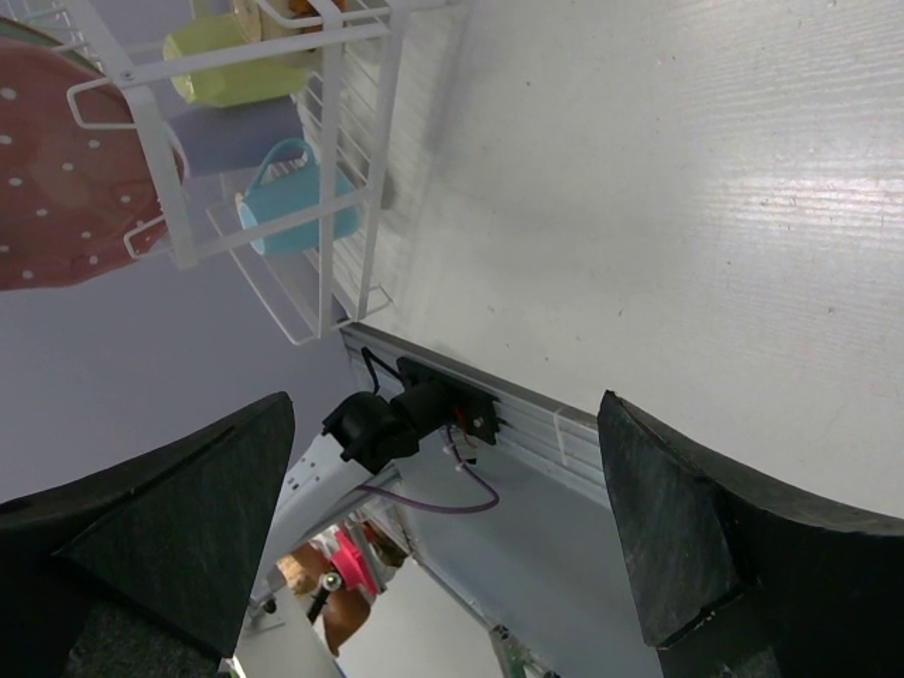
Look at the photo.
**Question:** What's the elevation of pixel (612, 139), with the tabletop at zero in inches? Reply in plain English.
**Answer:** Its height is 0.0 in.

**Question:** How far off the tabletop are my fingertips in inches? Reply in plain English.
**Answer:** The drop is 9.4 in.

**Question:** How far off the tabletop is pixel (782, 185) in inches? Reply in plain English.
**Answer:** Its height is 0.0 in.

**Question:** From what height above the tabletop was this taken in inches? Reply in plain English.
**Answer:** It's 11.8 in up.

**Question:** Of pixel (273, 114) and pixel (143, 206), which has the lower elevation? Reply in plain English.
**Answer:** It's pixel (273, 114).

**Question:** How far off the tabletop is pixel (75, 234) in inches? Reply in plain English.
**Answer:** Its height is 11.6 in.

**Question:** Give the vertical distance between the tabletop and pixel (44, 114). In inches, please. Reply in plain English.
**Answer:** It's 11.0 in up.

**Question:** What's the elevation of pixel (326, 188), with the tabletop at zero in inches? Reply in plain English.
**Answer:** It's 4.2 in up.

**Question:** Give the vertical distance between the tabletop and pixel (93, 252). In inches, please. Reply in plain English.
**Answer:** It's 11.4 in up.

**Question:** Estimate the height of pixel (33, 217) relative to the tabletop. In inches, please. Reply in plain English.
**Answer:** It's 12.3 in up.

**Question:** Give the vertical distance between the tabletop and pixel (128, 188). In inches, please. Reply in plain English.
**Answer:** It's 9.9 in up.

